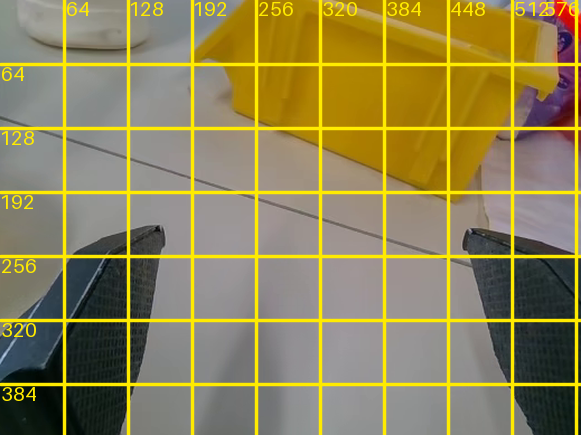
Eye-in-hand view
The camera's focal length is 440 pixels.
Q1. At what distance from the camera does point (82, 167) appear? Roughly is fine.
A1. ~22 cm

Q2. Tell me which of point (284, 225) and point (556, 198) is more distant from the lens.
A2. point (556, 198)

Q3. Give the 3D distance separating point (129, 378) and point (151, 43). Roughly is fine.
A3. ~33 cm

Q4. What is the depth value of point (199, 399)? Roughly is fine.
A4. ~13 cm

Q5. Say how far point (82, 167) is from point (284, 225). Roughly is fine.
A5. ~11 cm

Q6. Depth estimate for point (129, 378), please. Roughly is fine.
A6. ~8 cm

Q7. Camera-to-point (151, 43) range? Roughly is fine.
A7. ~35 cm

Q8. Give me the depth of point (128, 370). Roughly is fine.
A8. ~8 cm

